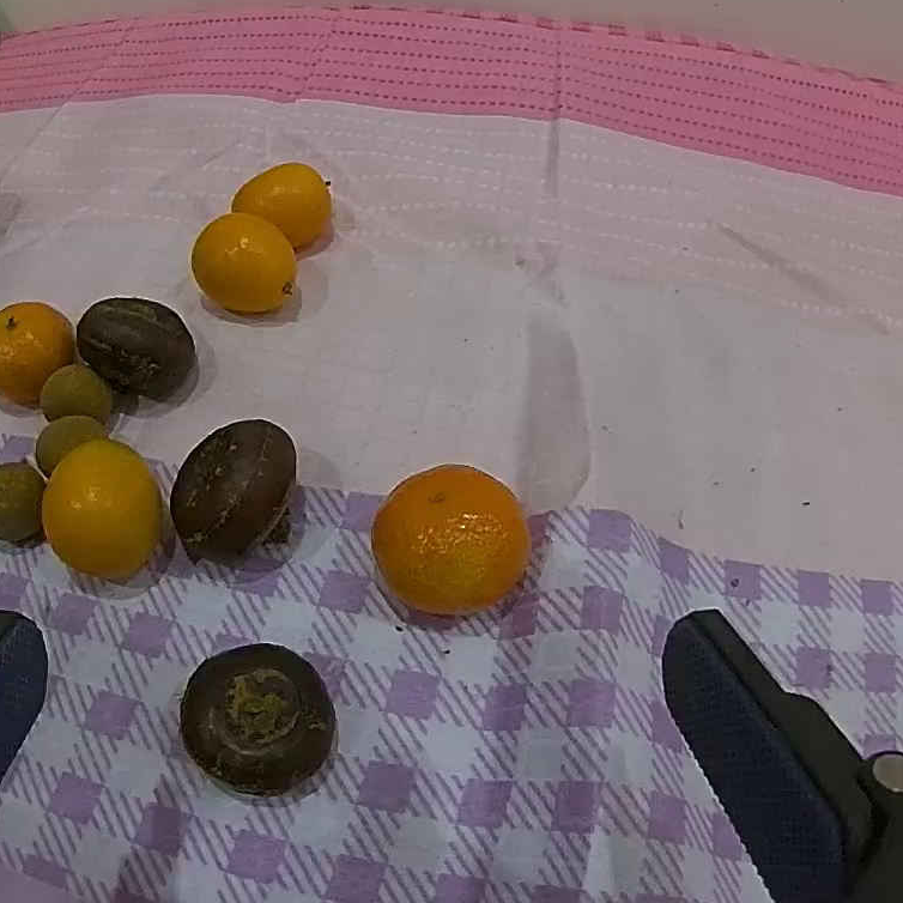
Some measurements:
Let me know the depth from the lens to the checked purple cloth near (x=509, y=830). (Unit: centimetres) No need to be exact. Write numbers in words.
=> fifteen centimetres
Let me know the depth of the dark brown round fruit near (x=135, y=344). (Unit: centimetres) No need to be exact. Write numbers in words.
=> twenty-three centimetres
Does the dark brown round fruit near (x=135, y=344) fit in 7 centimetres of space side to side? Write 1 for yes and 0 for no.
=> 1
